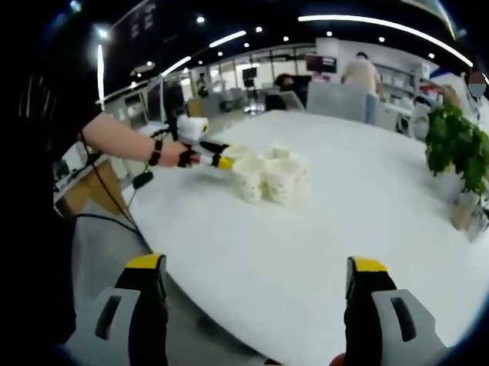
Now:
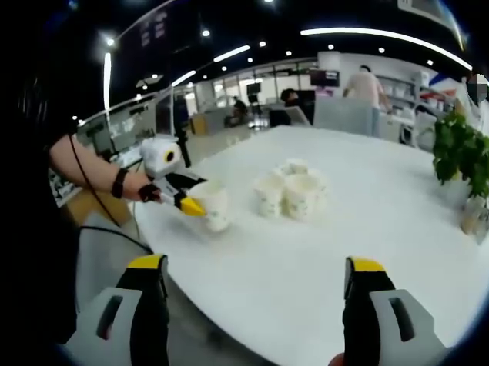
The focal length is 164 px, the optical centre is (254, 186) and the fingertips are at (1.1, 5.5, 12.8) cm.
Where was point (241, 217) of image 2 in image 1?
[222, 201]
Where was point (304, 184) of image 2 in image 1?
[284, 168]
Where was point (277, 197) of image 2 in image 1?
[257, 180]
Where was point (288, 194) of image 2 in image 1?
[268, 177]
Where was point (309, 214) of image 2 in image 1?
[289, 199]
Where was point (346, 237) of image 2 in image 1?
[329, 225]
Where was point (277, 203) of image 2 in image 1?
[257, 186]
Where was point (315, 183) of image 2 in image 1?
[295, 167]
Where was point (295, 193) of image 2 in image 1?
[275, 176]
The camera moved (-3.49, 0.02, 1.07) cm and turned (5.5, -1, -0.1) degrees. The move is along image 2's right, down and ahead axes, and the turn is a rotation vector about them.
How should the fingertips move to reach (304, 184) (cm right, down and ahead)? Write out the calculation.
In image 1: (284, 168)
Lens distortion: too large to triangulate
Depth ~ 33.0 cm
Right of the camera ~ 10.5 cm
Down from the camera ~ -0.3 cm
From the fingertips = (right, down, depth) - fingertips = (10.5, -0.3, 33.0) - (1.1, 5.5, 12.8) = (9.4, -5.8, 20.2) cm
Is that point where the fingertips would close? no
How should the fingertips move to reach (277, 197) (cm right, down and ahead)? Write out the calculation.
In image 1: (257, 180)
Lens distortion: small
Corrected for the turn = (257, 180) rotated by (-5.5, 1, 0.1) degrees = (260, 196)
Disparity in x = 260 - 277 = -17 px
Pixels from centre = 260 - 254 = 6 px
Depth = (focal length * move right - pixels from centre * move ahead) / disparity = (164 * (-3.49) - 6 * 1.07) / (-17) = (-572.36 - 6.42) / (-17) = -578.78 / (-17) = 34.0 cm
Right of the camera ~ 4.9 cm
Down from the camera ~ 2.2 cm
From the fingertips = (right, down, depth) - fingertips = (4.9, 2.2, 34.0) - (1.1, 5.5, 12.8) = (3.8, -3.3, 21.2) cm
Is that point where the fingertips would close? no
